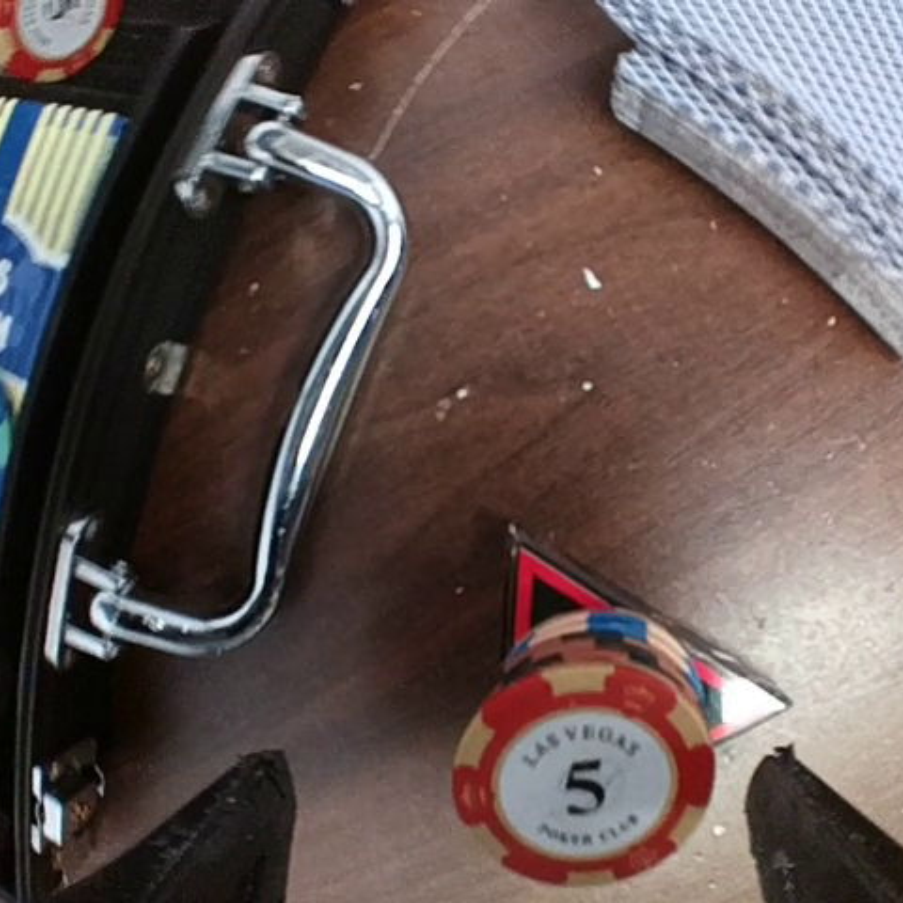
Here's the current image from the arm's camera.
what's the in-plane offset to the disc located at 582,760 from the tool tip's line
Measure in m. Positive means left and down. [-0.009, -0.013]
